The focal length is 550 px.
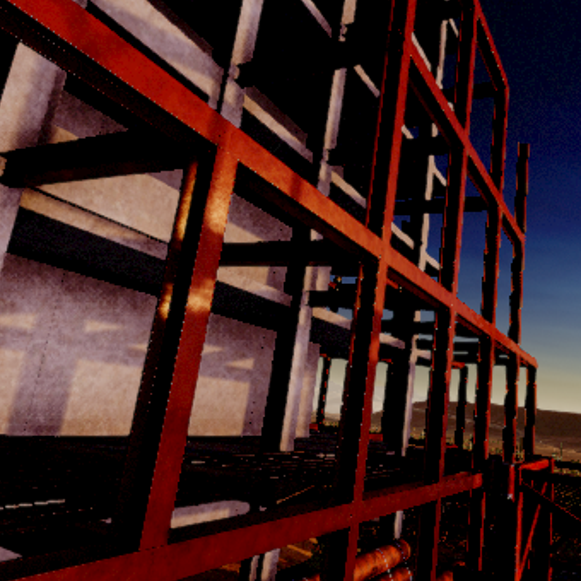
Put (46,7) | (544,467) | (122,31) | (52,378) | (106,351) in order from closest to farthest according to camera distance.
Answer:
1. (46,7)
2. (544,467)
3. (122,31)
4. (52,378)
5. (106,351)

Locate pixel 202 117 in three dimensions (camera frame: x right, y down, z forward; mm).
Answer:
(-808, -1661, 5273)

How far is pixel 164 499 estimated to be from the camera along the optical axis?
5.03 metres

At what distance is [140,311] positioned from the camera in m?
15.2

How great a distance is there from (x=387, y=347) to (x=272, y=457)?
9.98m

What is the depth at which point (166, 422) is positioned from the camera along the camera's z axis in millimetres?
5017

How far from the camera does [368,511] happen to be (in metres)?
8.47

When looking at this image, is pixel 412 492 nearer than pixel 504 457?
Yes

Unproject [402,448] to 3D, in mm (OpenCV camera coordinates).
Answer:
(4172, 5726, 19795)

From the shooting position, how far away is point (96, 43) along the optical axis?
430 centimetres

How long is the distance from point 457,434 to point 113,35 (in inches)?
1018

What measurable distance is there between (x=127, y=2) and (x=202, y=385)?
10.9 m

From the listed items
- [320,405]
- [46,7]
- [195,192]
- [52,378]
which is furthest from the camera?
[320,405]

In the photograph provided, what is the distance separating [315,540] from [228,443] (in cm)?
767

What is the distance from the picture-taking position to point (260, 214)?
63.6ft

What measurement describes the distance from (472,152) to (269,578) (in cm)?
1131

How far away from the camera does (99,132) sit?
13.9 metres

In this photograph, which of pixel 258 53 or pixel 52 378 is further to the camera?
pixel 258 53

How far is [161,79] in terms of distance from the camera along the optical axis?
4.84 m

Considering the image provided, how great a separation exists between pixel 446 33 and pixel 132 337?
2129 cm

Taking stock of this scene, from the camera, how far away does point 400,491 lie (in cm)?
957

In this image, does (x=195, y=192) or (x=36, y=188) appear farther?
(x=36, y=188)

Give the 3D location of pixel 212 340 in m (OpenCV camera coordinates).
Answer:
(-2.30, 1.55, 17.52)
